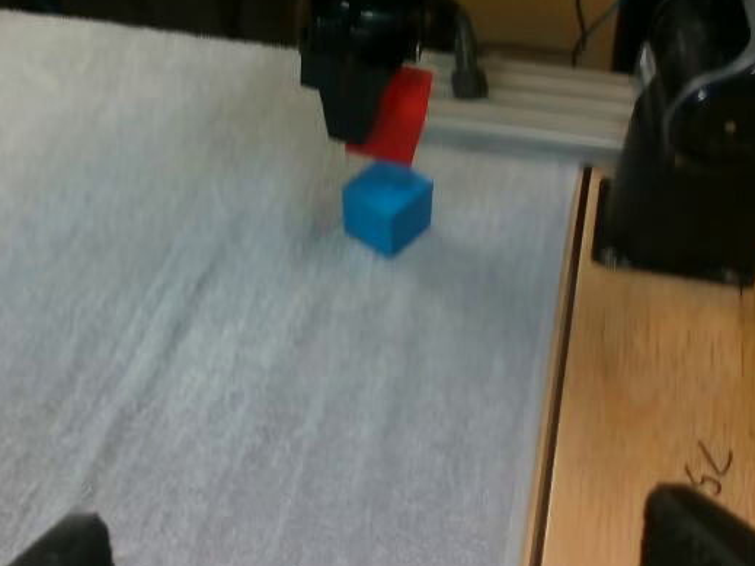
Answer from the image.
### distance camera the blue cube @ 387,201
51.9 cm.

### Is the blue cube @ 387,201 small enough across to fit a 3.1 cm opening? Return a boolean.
False

